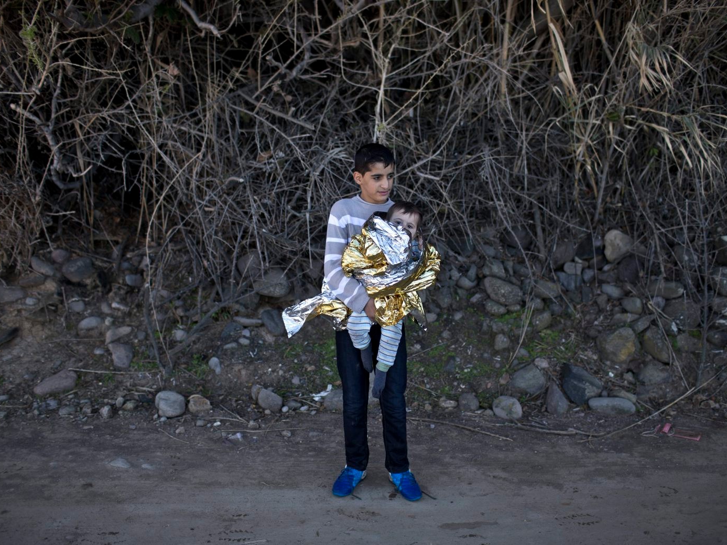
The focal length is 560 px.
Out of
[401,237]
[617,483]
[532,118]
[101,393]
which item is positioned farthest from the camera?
[532,118]

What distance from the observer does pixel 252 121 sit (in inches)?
170

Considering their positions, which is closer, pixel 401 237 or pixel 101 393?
pixel 401 237

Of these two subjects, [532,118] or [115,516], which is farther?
[532,118]

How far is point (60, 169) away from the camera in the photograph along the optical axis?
4154 millimetres

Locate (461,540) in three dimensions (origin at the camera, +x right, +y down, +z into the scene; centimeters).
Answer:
(43, 117, 247)

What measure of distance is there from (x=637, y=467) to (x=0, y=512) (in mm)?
3193

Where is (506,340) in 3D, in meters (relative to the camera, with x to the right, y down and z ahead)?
(1.02, 0.49, 4.02)

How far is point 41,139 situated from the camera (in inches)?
163

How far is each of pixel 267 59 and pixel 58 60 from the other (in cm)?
140

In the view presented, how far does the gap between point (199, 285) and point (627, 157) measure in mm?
3436

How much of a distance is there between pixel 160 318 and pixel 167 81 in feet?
5.73

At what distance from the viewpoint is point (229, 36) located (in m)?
4.19

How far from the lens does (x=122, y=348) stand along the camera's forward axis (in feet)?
13.0

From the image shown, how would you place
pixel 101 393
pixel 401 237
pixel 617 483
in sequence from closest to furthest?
pixel 401 237
pixel 617 483
pixel 101 393

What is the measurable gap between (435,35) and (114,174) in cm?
274

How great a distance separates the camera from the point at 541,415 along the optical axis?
143 inches

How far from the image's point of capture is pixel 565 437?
338cm

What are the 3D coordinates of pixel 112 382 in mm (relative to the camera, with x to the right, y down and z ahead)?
(-1688, 743, 3826)

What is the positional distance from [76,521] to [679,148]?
15.1ft

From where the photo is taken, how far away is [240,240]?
4241 millimetres

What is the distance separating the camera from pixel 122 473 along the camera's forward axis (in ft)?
9.71

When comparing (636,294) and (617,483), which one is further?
(636,294)
